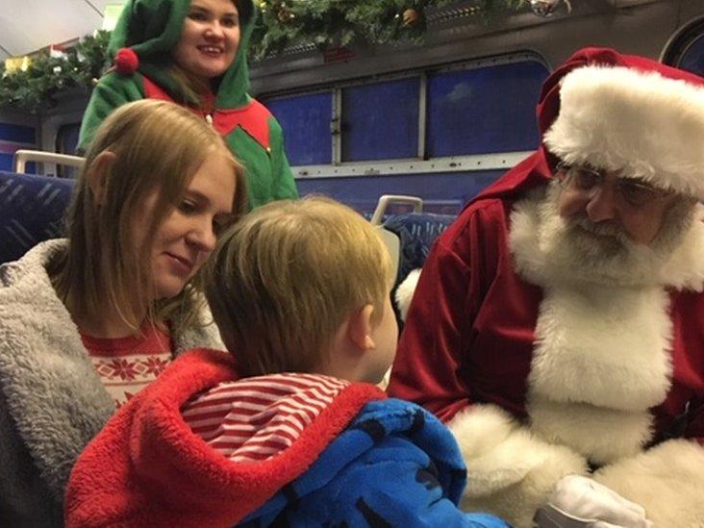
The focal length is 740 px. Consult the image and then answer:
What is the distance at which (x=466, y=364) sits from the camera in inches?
61.2

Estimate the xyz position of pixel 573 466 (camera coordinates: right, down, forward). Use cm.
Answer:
(41, 38, 137)

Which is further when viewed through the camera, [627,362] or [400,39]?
[400,39]

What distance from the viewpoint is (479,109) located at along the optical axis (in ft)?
12.8

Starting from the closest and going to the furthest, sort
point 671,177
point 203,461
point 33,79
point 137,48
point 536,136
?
point 203,461 → point 671,177 → point 137,48 → point 536,136 → point 33,79

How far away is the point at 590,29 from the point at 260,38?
6.16 feet

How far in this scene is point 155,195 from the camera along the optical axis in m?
1.16

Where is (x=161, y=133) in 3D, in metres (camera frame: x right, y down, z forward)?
(-0.30, -0.21, 1.17)

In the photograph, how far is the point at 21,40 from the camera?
6496 millimetres

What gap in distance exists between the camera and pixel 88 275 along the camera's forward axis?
1.18m

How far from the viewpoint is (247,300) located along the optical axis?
95 centimetres

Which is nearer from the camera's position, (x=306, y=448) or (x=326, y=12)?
(x=306, y=448)

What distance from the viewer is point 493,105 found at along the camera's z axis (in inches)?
152

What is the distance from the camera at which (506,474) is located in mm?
1348

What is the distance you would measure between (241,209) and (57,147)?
5888 millimetres

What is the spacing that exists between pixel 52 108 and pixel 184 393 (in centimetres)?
610

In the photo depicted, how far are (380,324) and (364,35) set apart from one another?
10.1ft

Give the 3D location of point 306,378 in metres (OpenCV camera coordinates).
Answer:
(-0.05, 0.14, 0.88)

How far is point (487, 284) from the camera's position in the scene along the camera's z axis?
152 cm

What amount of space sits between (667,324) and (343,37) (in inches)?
111

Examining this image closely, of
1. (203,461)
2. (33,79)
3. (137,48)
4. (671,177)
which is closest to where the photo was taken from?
(203,461)

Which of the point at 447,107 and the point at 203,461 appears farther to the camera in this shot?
the point at 447,107

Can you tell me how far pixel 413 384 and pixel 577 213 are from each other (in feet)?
1.53
